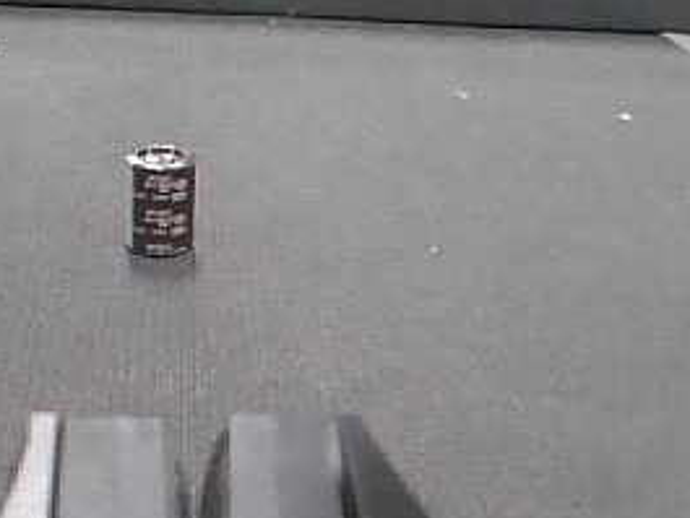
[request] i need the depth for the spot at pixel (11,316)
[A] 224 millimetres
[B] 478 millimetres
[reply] B
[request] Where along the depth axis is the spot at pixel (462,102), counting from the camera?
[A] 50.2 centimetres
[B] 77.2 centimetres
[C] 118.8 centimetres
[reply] B
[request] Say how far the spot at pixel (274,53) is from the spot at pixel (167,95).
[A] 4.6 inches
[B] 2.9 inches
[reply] A
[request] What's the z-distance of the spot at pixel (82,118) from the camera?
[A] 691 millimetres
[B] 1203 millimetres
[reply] A
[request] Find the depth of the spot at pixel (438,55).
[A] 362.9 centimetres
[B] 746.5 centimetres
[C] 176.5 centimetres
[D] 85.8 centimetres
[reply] D
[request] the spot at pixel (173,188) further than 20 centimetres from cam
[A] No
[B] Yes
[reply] B
